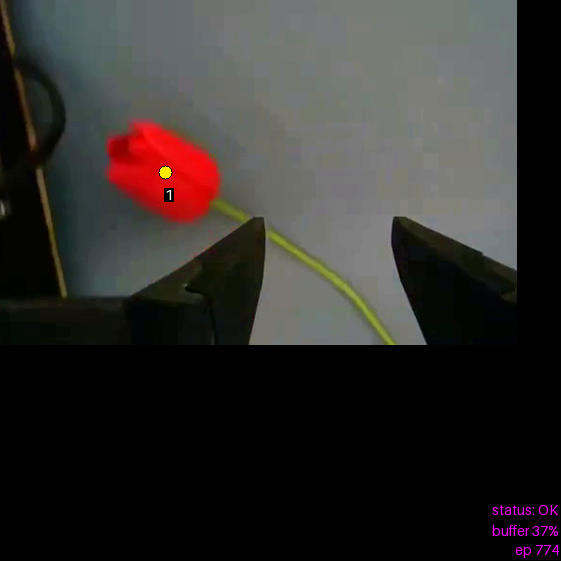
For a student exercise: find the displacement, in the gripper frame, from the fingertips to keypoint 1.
Left by 0.063 m / up by 0.016 m / forward by 0.015 m.

